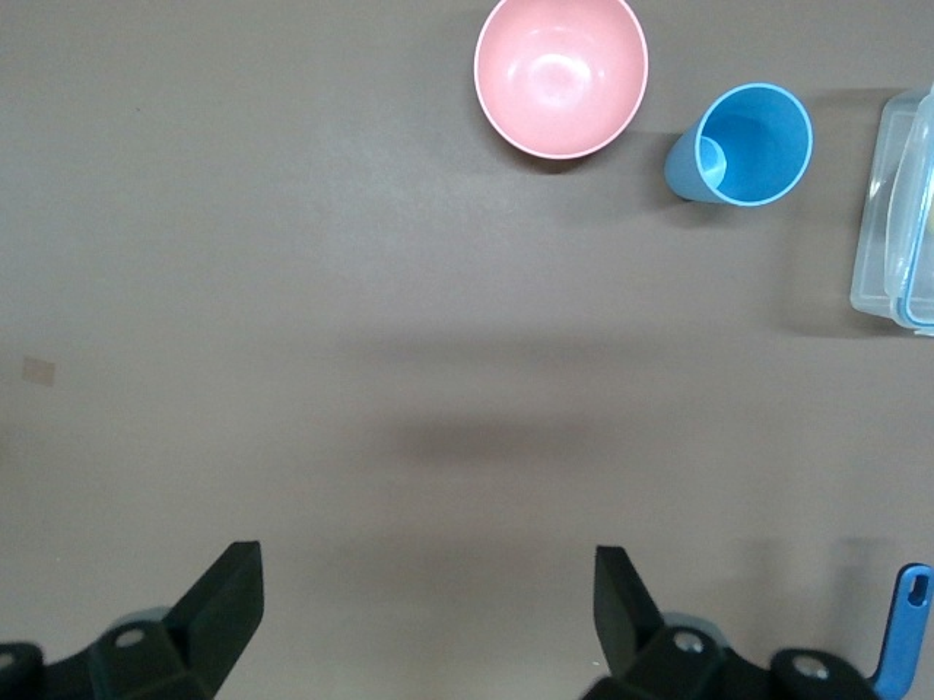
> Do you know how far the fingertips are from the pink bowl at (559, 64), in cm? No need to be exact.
Approx. 44 cm
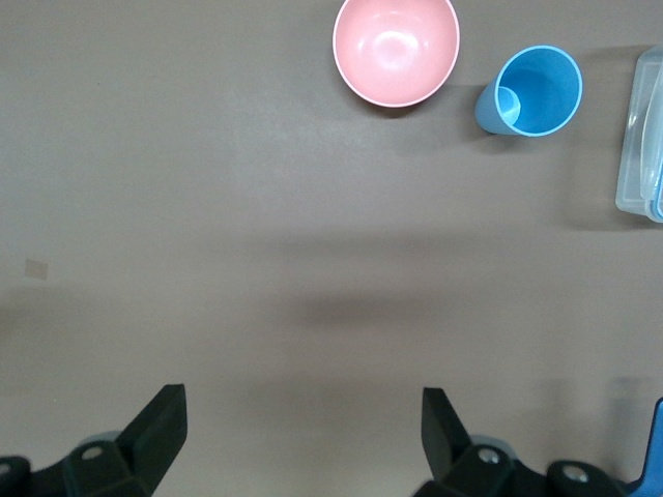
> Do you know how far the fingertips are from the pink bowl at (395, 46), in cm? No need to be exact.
Approx. 43 cm
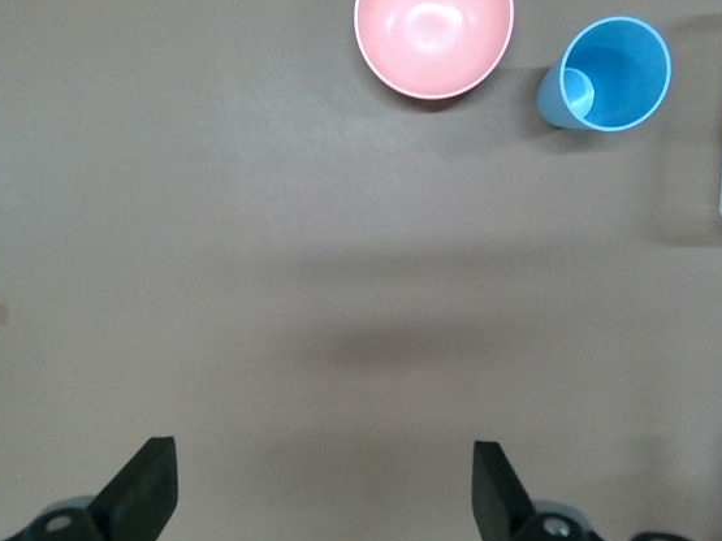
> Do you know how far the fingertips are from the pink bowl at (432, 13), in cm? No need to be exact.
Approx. 42 cm
